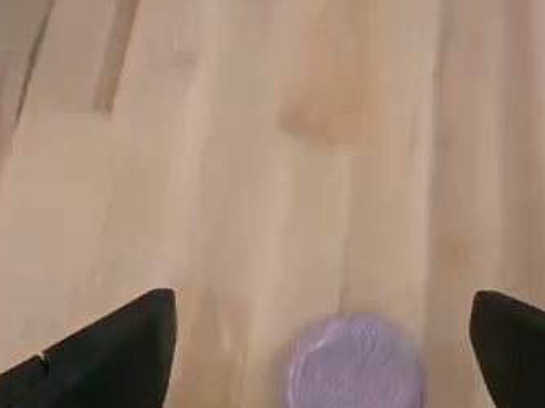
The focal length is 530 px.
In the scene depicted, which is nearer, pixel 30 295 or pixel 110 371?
pixel 110 371

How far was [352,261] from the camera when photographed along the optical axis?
28.2cm

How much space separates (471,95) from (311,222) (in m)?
0.14

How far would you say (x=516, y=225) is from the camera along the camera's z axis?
1.014ft

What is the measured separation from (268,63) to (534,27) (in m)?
0.19

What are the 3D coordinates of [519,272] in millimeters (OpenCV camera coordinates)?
(141, 39, 300)

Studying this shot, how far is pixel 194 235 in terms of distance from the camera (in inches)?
10.57

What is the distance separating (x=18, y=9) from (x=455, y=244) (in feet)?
0.89

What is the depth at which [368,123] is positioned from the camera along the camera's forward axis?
0.31 m

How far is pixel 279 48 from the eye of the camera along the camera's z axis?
312 millimetres

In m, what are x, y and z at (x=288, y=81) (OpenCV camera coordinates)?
(0.009, -0.070, 0.307)

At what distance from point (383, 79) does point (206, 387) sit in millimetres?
202

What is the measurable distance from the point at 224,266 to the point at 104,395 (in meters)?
0.19

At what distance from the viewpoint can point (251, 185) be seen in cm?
28.3

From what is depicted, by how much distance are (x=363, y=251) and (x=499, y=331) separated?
0.19 metres

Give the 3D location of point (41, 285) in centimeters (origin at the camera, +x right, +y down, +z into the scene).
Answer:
(-10.7, 3.8, 24.6)

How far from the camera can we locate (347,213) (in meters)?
0.29

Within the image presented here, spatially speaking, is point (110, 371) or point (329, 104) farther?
point (329, 104)

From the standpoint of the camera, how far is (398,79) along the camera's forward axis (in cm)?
32.3

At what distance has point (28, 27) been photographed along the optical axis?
0.28m
